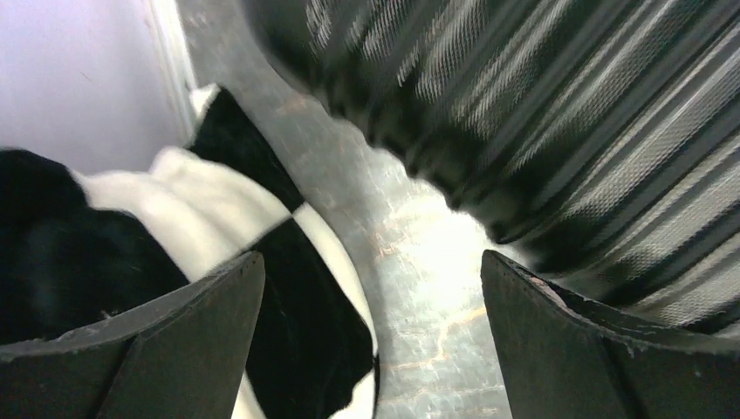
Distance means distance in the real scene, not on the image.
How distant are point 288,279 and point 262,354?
6.2 centimetres

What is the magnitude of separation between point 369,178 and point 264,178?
0.320ft

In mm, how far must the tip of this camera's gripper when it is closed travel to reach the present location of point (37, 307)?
152

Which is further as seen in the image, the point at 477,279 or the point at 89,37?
the point at 89,37

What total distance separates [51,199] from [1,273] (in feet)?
0.228

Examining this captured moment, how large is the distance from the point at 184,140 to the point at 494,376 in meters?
0.429

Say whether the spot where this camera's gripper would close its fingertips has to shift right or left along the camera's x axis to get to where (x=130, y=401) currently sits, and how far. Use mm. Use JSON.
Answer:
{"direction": "left", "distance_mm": 43}

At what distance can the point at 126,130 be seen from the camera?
405mm

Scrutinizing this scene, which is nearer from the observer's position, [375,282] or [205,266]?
[205,266]

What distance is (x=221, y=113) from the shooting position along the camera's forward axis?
357mm

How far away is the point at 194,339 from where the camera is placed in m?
0.092

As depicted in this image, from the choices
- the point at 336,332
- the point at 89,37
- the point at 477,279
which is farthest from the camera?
the point at 89,37

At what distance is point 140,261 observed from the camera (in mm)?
212

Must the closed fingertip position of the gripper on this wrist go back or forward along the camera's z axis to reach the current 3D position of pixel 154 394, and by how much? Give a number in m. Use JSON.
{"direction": "back", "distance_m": 0.073}

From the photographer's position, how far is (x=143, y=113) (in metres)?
0.419

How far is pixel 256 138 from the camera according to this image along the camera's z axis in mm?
366

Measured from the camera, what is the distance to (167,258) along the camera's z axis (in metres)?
0.224

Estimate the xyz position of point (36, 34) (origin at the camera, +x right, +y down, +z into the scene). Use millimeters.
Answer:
(-305, -158, 336)

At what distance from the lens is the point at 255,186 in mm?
324

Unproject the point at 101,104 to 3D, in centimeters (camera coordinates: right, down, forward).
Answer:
(-28.1, -10.9, 38.3)

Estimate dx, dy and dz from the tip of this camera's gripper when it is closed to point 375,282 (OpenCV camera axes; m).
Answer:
(0.002, 0.053, 0.229)

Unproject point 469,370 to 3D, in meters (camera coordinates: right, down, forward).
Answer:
(0.092, 0.158, 0.372)

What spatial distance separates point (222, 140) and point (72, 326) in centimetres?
22.8

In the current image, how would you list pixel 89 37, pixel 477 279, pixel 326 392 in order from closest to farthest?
pixel 326 392 < pixel 477 279 < pixel 89 37

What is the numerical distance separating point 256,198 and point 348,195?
87mm

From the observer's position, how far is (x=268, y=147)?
37.0cm

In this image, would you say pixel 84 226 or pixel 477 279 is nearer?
pixel 84 226
